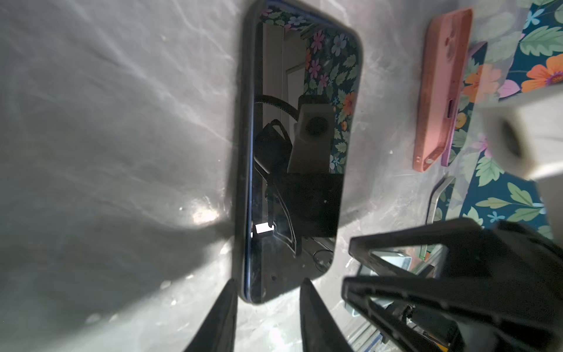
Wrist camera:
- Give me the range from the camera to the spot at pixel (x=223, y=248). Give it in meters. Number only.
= 0.110
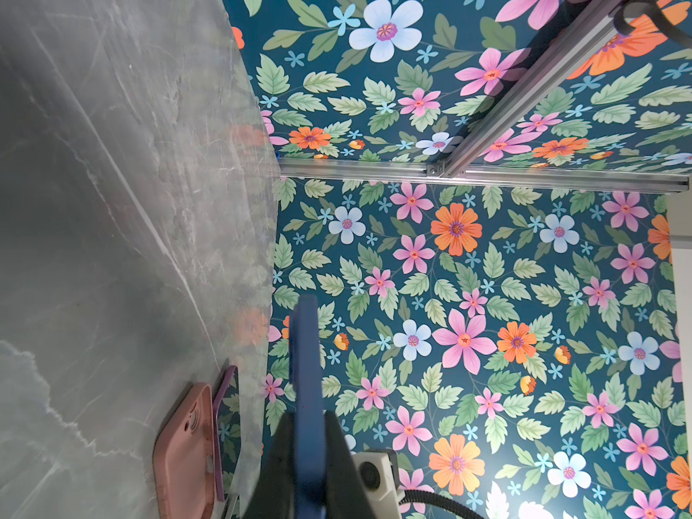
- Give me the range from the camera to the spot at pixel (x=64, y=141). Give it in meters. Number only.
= 0.109
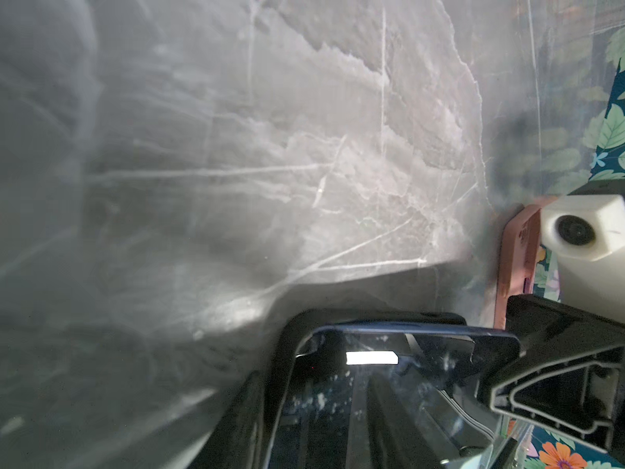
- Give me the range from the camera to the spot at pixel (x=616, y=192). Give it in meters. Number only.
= 0.142
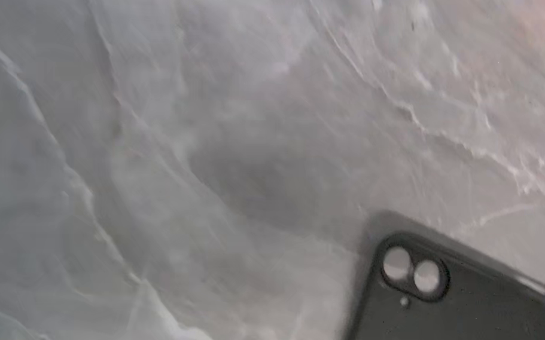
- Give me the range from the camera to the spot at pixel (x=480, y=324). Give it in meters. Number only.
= 0.188
